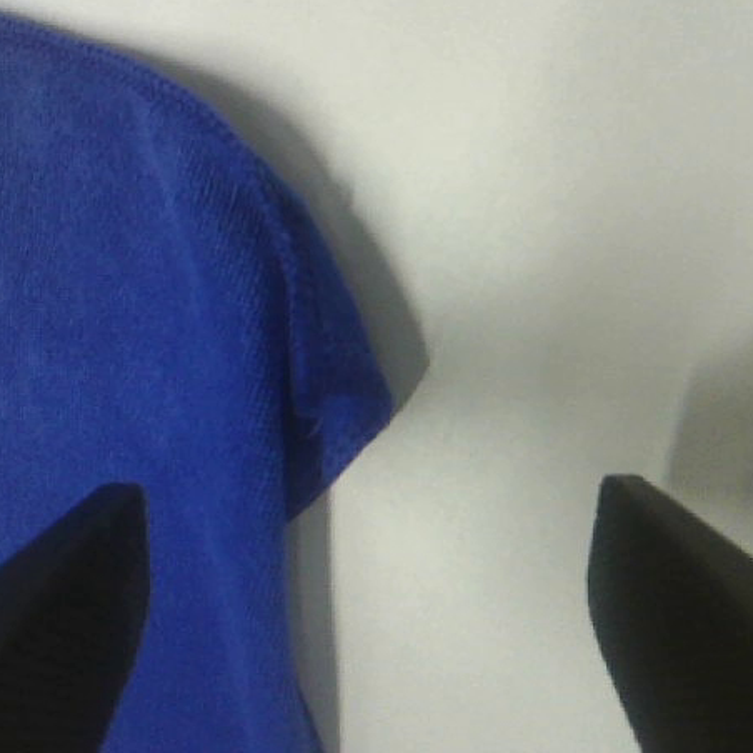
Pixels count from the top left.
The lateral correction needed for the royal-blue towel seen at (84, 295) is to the left.
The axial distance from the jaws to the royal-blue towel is 8.1 centimetres.
